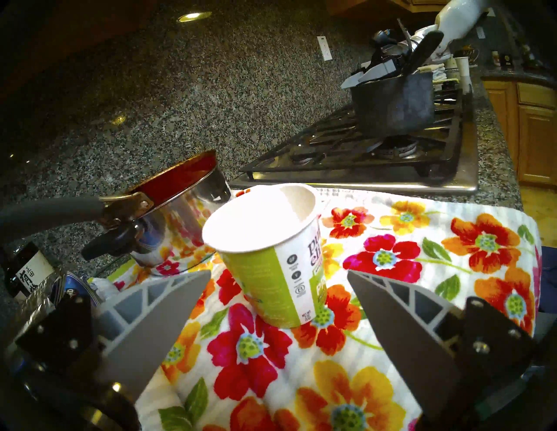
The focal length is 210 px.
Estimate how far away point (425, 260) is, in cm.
17.0
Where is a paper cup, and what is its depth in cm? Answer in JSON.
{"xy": [275, 286], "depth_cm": 13.3}
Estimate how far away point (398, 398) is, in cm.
9.9
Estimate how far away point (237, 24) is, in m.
0.565
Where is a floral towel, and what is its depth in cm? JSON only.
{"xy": [240, 373], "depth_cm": 14.7}
